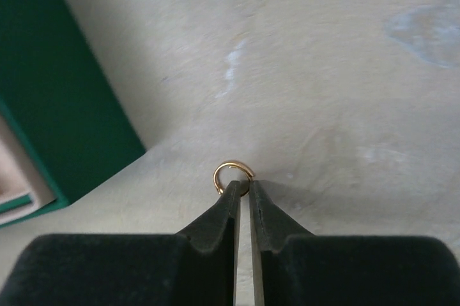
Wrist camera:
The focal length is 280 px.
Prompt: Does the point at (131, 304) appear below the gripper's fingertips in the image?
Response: Yes.

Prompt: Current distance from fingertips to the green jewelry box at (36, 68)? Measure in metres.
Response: Something like 0.105 meters.

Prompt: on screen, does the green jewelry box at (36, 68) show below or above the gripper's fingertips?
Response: In the photo, the green jewelry box at (36, 68) is above the gripper's fingertips.

